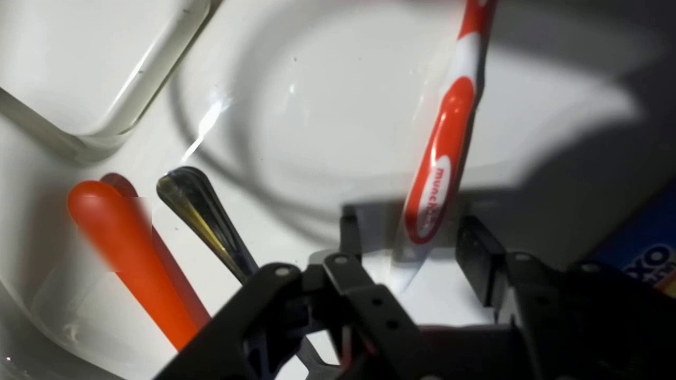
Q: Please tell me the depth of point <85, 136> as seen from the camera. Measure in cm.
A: 17.0
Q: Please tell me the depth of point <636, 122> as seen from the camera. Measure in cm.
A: 15.7
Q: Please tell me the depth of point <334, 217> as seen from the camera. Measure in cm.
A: 16.9
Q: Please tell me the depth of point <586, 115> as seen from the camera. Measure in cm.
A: 15.5
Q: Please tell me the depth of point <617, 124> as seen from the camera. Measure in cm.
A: 15.7
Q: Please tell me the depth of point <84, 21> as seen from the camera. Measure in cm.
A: 15.4
